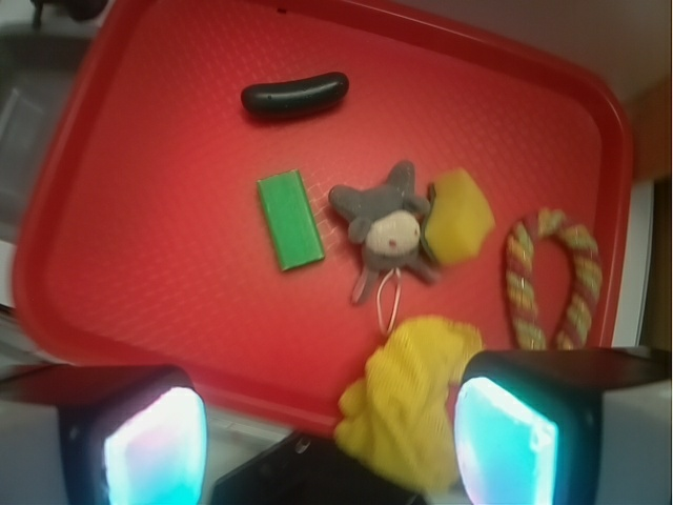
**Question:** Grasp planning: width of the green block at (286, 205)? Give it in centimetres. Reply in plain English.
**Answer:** The width of the green block at (286, 205) is 2.8 cm.

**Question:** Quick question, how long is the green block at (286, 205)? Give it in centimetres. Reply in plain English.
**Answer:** The overall length of the green block at (286, 205) works out to 6.0 cm.

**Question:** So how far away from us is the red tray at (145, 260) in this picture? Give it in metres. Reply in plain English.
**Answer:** From where the picture was taken, the red tray at (145, 260) is about 0.234 m away.

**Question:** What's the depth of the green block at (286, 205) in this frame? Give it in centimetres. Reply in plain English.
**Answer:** Seen from the camera, the green block at (286, 205) lies at a depth of 22.4 cm.

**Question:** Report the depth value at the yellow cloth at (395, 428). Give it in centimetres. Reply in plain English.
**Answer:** The yellow cloth at (395, 428) appears at a camera distance of 17.7 cm.

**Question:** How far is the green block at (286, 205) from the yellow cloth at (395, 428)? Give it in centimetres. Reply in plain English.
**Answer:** The distance of the green block at (286, 205) from the yellow cloth at (395, 428) is about 14.5 cm.

